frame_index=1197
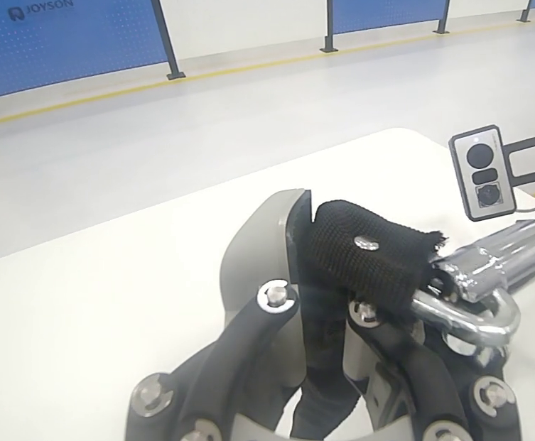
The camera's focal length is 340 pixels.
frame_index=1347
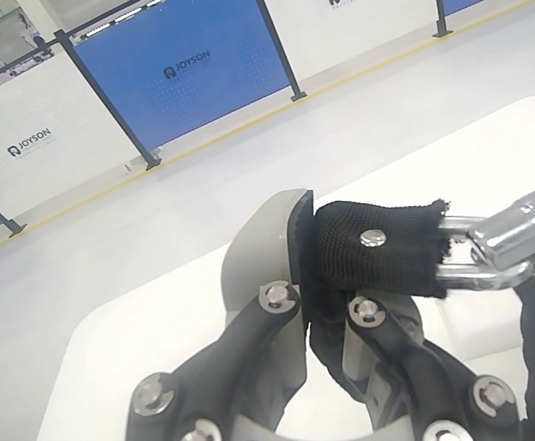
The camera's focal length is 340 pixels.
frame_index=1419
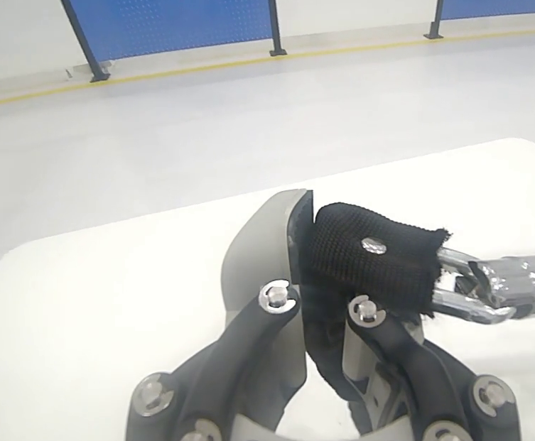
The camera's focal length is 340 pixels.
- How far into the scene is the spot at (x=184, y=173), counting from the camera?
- about 1.89 m
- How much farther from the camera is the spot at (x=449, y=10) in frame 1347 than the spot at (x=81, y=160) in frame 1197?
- 0.70 m
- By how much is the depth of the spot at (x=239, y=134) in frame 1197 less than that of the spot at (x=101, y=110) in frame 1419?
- 0.38 m
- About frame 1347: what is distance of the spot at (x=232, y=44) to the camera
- about 2.94 m
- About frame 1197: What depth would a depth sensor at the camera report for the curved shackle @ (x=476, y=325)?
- about 0.08 m
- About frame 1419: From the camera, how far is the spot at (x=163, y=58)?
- about 3.08 m
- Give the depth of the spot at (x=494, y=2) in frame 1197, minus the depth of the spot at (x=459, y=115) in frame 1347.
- 1.70 m
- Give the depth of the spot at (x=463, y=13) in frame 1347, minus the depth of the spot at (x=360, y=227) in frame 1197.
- 2.86 m
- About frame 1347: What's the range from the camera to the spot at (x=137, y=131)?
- about 3.28 m
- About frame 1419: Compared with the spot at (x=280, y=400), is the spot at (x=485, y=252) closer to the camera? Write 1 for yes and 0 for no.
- 0
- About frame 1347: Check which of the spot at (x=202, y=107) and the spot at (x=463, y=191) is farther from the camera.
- the spot at (x=202, y=107)
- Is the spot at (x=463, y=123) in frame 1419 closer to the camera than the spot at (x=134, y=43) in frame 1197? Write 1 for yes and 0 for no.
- 1
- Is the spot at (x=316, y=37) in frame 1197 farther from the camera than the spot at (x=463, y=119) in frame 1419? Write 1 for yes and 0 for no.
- 1
